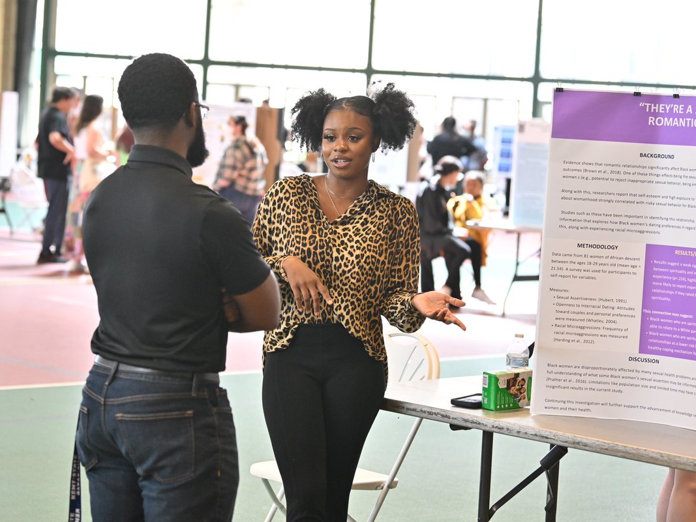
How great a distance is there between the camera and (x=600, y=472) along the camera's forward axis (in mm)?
4945

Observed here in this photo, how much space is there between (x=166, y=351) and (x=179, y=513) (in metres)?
0.31

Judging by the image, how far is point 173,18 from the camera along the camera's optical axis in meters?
19.8

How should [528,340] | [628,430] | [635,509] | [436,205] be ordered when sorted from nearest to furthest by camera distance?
[628,430] < [635,509] < [528,340] < [436,205]

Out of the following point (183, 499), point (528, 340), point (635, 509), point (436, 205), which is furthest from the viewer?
point (436, 205)

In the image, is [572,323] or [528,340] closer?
[572,323]

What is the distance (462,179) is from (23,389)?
30.1 ft

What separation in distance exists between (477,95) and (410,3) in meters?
2.13

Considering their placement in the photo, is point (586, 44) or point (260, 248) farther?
point (586, 44)

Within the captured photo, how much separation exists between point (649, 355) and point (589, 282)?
24cm

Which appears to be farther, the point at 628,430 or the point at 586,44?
the point at 586,44

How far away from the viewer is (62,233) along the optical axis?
11.9 meters

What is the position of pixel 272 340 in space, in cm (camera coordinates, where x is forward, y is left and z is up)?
(272, 20, -21)

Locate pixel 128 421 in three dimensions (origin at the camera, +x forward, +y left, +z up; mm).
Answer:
(2006, 419, -306)

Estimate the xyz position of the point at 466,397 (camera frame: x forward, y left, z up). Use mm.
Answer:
(2836, -322, -371)

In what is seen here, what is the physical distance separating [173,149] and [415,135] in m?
10.1

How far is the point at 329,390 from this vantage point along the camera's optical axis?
8.84 feet

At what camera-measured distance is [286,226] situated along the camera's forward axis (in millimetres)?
2778

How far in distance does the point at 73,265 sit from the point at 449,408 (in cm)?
904

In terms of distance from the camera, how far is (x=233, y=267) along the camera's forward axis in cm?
202

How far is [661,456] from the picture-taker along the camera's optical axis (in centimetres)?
237

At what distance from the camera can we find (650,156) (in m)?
2.60

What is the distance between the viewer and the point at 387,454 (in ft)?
16.6
